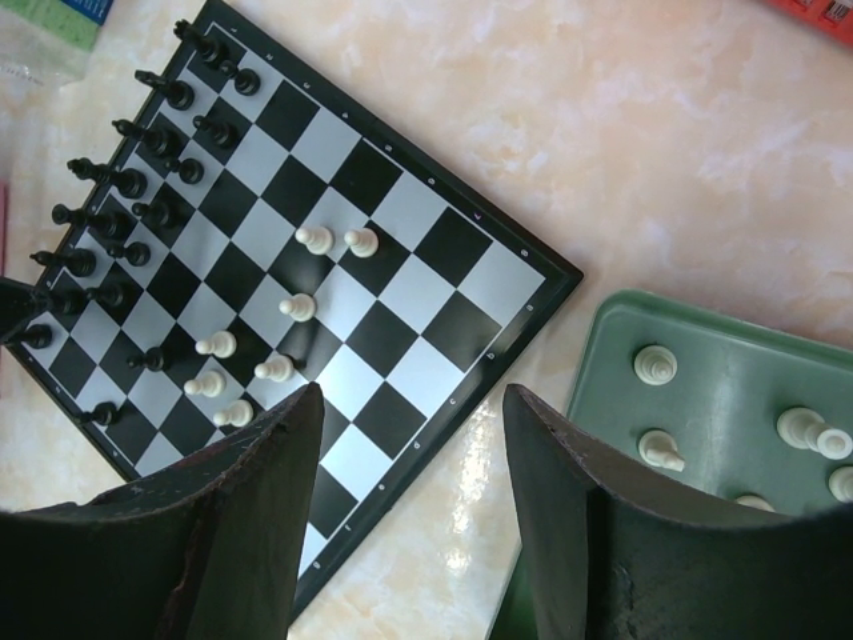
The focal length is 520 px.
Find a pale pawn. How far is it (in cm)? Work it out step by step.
Position in the image: (317, 239)
Edge pixels: (296, 240), (333, 240)
Size in the image = 333 - 296 = 37 px
Actual size ≈ 2.1 cm
Depth = focal length × actual size / size in the image = 520 × 2.1 / 37 = 29.5 cm
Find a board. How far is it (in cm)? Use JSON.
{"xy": [421, 323], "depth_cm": 28.0}
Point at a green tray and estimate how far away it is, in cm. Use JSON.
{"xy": [744, 372], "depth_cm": 25.0}
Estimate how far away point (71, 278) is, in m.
0.348
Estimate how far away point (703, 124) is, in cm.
25.6
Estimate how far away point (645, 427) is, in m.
0.263
